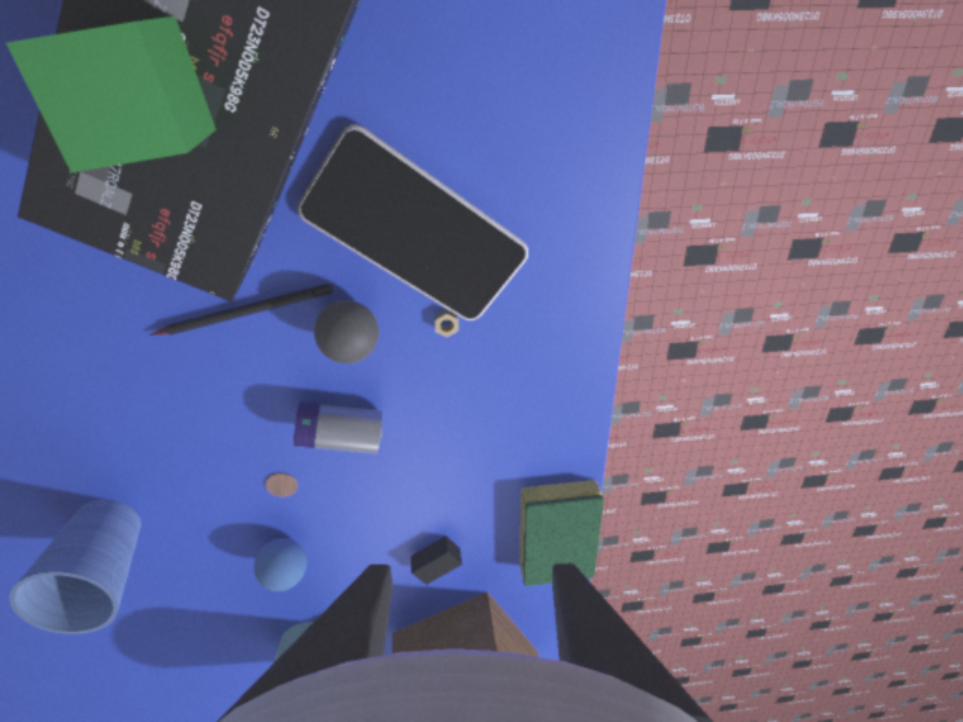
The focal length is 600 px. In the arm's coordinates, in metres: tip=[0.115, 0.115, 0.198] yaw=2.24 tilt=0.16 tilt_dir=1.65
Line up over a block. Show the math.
Block: pixel (116, 92)
Spot straight below the gripper: (420, 196)
Gap right in the image ≈ -0.114 m
Gap up in the image ≈ 0.079 m
Image right, in the arm's axes = (cos(yaw), sin(yaw)) = (cos(2.24), sin(2.24)) = (-0.620, 0.784)
Image up, in the arm's axes = (-sin(yaw), cos(yaw)) = (-0.784, -0.620)
Move = gap right × image right + gap up × image up = -0.114 × (-0.620, 0.784) + 0.079 × (-0.784, -0.620) = (0.009, -0.138) m
New position = tip + move = (0.115, 0.115) + (0.009, -0.138) = (0.124, -0.023) m
Distance to move = √(0.009² + (-0.138)²) = 0.138 m
Already lined up (within 0.02 m)? 0.138 ≥ 0.02, so no
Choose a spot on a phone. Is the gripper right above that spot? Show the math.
Phone: pixel (410, 224)
Spot straight below the gripper: (420, 196)
Gap right in the image ≈ -0.007 m
Gap up in the image ≈ -0.017 m
Image right, in the arm's axes = (cos(yaw), sin(yaw)) = (cos(2.24), sin(2.24)) = (-0.620, 0.784)
Image up, in the arm's axes = (-sin(yaw), cos(yaw)) = (-0.784, -0.620)
Move = gap right × image right + gap up × image up = -0.007 × (-0.620, 0.784) + (-0.017) × (-0.784, -0.620) = (0.018, 0.005) m
New position = tip + move = (0.115, 0.115) + (0.018, 0.005) = (0.133, 0.120) m
Distance to move = √(0.018² + 0.005²) = 0.019 m
Lined up (within 0.02 m)? 0.019 < 0.02, so yes
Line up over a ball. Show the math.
Ball: pixel (346, 331)
Spot straight below the gripper: (420, 196)
Gap right in the image ≈ -0.053 m
Gap up in the image ≈ -0.074 m
Image right, in the arm's axes = (cos(yaw), sin(yaw)) = (cos(2.24), sin(2.24)) = (-0.620, 0.784)
Image up, in the arm's axes = (-sin(yaw), cos(yaw)) = (-0.784, -0.620)
Move = gap right × image right + gap up × image up = -0.053 × (-0.620, 0.784) + (-0.074) × (-0.784, -0.620) = (0.091, 0.004) m
New position = tip + move = (0.115, 0.115) + (0.091, 0.004) = (0.206, 0.119) m
Distance to move = √(0.091² + 0.004²) = 0.091 m
Already lined up (within 0.02 m)? 0.091 ≥ 0.02, so no
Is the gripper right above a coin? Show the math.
Coin: pixel (282, 485)
Spot straight below the gripper: (420, 196)
Gap right in the image ≈ -0.127 m
Gap up in the image ≈ -0.232 m
Image right, in the arm's axes = (cos(yaw), sin(yaw)) = (cos(2.24), sin(2.24)) = (-0.620, 0.784)
Image up, in the arm's axes = (-sin(yaw), cos(yaw)) = (-0.784, -0.620)
Move = gap right × image right + gap up × image up = -0.127 × (-0.620, 0.784) + (-0.232) × (-0.784, -0.620) = (0.261, 0.044) m
New position = tip + move = (0.115, 0.115) + (0.261, 0.044) = (0.376, 0.159) m
Distance to move = √(0.261² + 0.044²) = 0.265 m
Lined up (within 0.02 m)? 0.265 ≥ 0.02, so no
